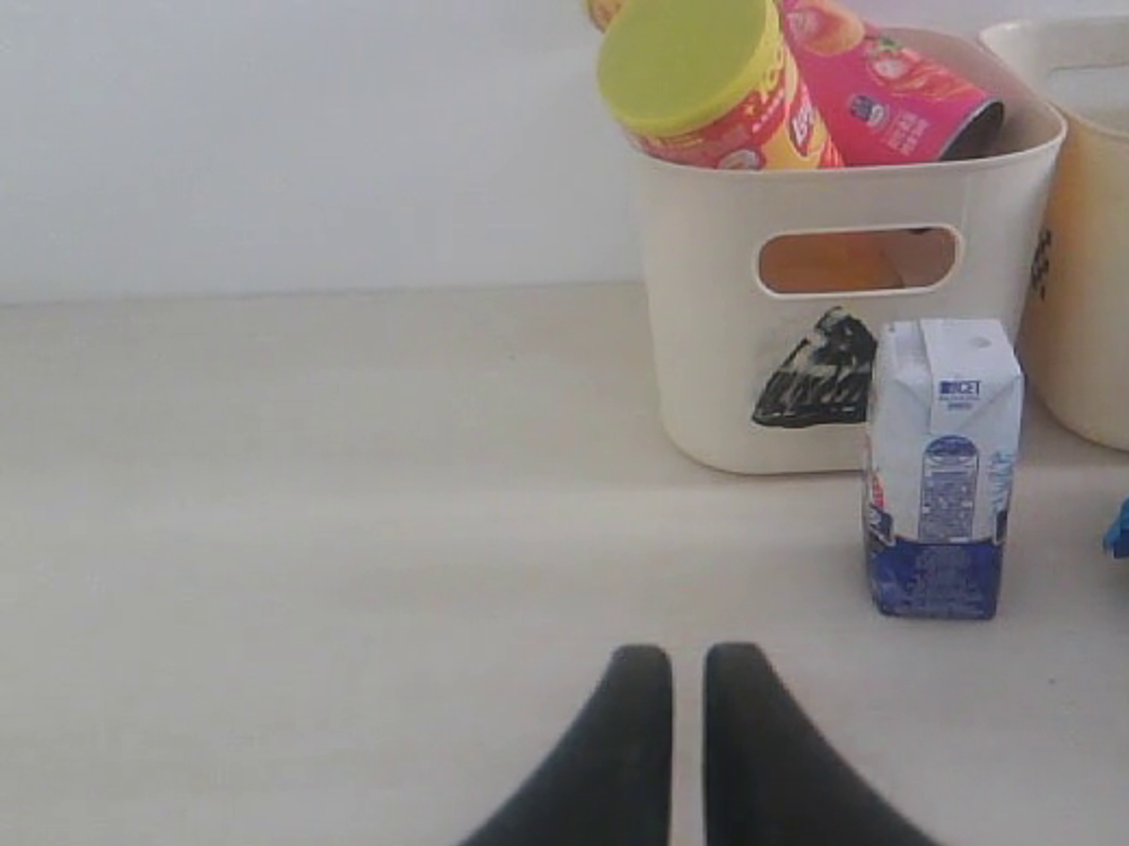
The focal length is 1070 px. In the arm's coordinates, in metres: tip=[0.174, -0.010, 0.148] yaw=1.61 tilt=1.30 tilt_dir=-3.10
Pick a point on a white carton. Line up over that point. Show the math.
White carton: at (949, 381)
Where the gripper would land: below the picture
Offset right in the picture ≈ 0.080 m
Offset up in the picture ≈ 0.218 m
Picture right, in the arm's axes = (cos(yaw), sin(yaw)) = (cos(1.61), sin(1.61)) = (-0.039, 0.999)
Picture up, in the arm's axes = (-sin(yaw), cos(yaw)) = (-0.999, -0.039)
Move = offset right × picture right + offset up × picture up = 0.080 × (-0.039, 0.999) + 0.218 × (-0.999, -0.039) = (-0.221, 0.071) m
Goal = tip + move = (0.174, -0.010) + (-0.221, 0.071) = (-0.047, 0.061) m
Distance to move = √((-0.221)² + 0.071²) = 0.232 m
Lined up before moving (within 0.02 m)? 0.232 ≥ 0.02, so no
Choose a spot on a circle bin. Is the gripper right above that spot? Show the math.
Circle bin: at (766, 364)
Where the gripper would land: below the picture
Offset right in the picture ≈ 0.028 m
Offset up in the picture ≈ 0.309 m
Picture right, in the arm's axes = (cos(yaw), sin(yaw)) = (cos(1.61), sin(1.61)) = (-0.039, 0.999)
Picture up, in the arm's axes = (-sin(yaw), cos(yaw)) = (-0.999, -0.039)
Move = offset right × picture right + offset up × picture up = 0.028 × (-0.039, 0.999) + 0.309 × (-0.999, -0.039) = (-0.310, 0.016) m
Goal = tip + move = (0.174, -0.010) + (-0.310, 0.016) = (-0.136, 0.006) m
Distance to move = √((-0.310)² + 0.016²) = 0.310 m
Lined up (within 0.02 m)? 0.310 ≥ 0.02, so no
